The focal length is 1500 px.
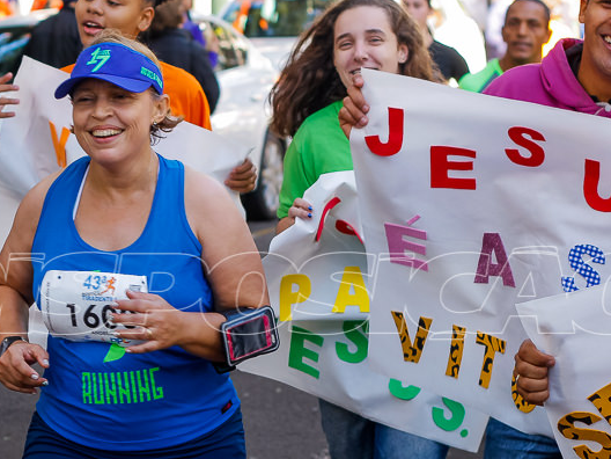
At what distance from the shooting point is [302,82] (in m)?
4.66

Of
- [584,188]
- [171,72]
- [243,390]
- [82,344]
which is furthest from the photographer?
[243,390]

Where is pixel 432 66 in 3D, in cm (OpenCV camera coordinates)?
(39, -50, 467)

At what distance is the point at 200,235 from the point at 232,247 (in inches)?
3.1

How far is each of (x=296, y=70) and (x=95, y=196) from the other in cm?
134

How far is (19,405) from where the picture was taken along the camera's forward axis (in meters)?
7.40

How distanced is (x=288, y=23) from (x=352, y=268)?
1193 cm

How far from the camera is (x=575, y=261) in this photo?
13.1 ft

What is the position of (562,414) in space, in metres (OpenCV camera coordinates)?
(0.58, 0.42, 3.44)

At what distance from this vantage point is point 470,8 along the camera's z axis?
22590mm

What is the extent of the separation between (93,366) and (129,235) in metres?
0.31

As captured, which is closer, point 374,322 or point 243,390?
point 374,322

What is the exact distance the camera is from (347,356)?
4.45 meters

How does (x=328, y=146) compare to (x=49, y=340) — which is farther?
(x=328, y=146)

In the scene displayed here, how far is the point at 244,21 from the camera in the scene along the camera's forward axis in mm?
16326

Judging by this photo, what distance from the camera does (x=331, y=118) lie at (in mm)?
4562

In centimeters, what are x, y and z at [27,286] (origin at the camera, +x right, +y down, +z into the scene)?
(-68, 14, 361)

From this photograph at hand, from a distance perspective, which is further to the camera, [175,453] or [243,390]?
[243,390]

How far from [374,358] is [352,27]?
1.00m

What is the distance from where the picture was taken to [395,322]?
4243mm

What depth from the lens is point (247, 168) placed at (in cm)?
456

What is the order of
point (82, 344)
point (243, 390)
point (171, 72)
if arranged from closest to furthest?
point (82, 344) < point (171, 72) < point (243, 390)

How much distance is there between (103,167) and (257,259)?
42 cm
